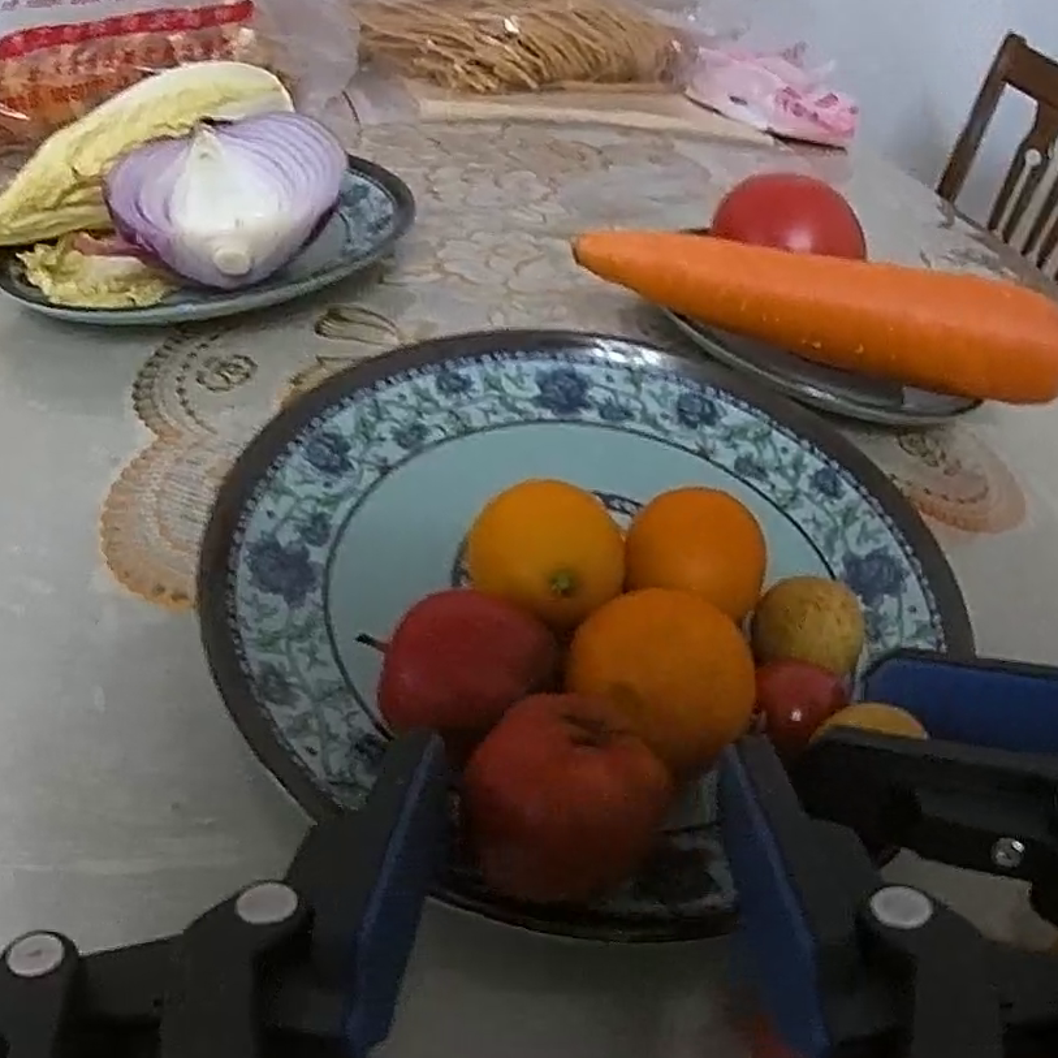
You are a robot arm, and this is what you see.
The red fruit at (569, 795) has a width of 3.1 centimetres.
The camera sees the carrot at (945, 331) at a depth of 23.9 centimetres.
From the viewpoint of this photo, the blue-patterned plate at (345, 513) is 18.5 centimetres away.
